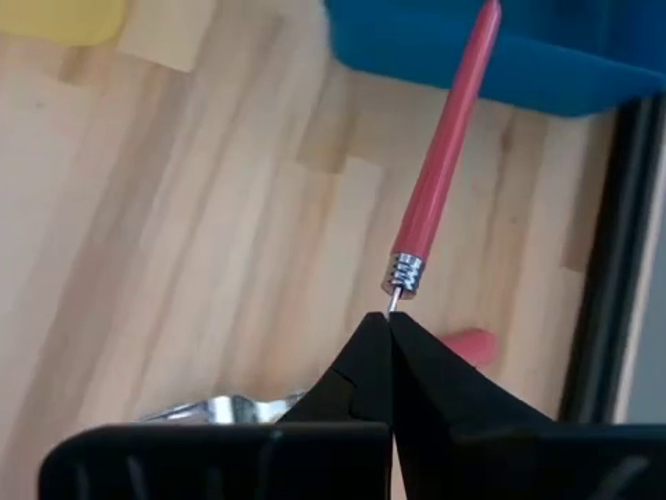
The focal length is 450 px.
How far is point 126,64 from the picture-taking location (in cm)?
25.1

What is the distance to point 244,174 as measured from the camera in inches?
9.81

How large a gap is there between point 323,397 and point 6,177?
24.8cm

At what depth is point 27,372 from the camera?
22.7 cm

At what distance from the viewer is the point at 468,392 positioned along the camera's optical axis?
6.6cm

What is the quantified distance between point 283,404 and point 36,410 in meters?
0.122

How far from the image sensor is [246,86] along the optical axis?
25.6 cm

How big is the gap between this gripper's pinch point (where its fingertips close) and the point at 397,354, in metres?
0.026

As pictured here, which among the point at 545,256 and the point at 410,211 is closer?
the point at 410,211

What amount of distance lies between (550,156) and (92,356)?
27.9 cm

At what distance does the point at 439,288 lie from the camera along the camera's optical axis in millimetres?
251

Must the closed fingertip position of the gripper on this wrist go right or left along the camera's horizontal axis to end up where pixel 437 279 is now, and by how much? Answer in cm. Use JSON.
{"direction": "right", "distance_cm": 4.5}

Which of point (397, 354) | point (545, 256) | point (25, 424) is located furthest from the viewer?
point (545, 256)

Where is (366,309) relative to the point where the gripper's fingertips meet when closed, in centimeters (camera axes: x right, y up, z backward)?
(0.4, -1.3, -13.7)

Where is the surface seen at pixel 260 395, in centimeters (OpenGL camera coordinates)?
(-3.8, -7.5, -23.5)

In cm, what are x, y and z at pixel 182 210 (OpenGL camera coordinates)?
(-8.0, 2.1, -24.4)

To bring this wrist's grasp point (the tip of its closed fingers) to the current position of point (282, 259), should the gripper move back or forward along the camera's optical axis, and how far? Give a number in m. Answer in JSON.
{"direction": "forward", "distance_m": 0.137}

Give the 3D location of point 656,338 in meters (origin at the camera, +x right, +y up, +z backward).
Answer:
(0.855, -0.232, -1.144)

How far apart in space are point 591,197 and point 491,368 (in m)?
0.121

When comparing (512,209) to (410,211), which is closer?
(410,211)

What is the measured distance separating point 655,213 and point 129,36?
0.316 m

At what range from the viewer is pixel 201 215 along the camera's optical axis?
244mm

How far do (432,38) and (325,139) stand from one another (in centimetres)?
7.7

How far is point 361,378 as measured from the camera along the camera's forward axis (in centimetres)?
7.0

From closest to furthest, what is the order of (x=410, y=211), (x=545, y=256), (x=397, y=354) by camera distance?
1. (x=397, y=354)
2. (x=410, y=211)
3. (x=545, y=256)

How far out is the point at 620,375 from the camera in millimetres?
236

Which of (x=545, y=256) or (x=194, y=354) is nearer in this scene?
(x=194, y=354)
